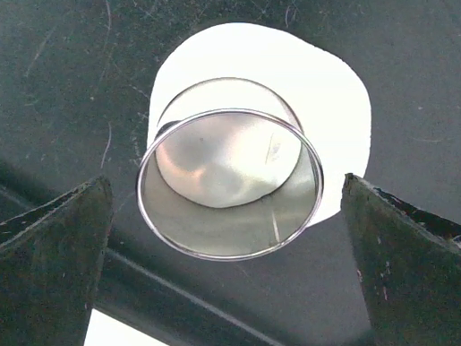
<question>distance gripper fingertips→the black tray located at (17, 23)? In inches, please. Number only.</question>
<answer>4.0</answer>
